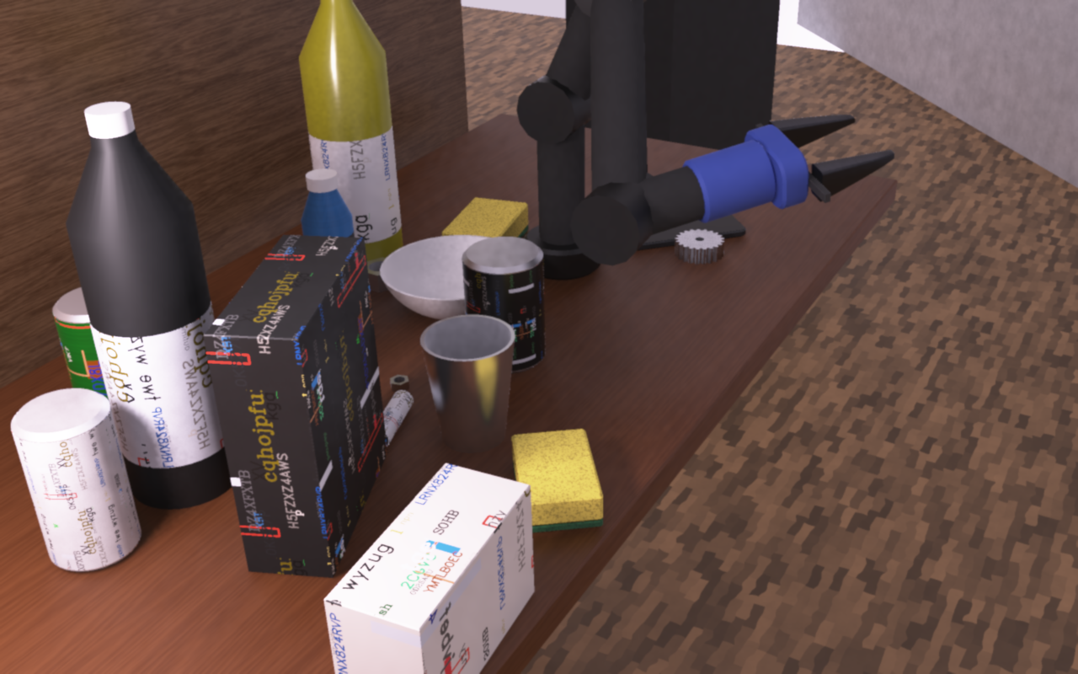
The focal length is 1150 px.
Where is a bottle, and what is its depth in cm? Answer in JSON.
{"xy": [148, 315], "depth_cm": 82.2}
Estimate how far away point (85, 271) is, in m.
0.812
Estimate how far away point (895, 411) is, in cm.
270.0
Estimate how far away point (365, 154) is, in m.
1.191
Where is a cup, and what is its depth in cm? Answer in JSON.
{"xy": [470, 382], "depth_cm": 91.6}
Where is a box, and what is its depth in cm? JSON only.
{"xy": [438, 580], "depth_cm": 68.5}
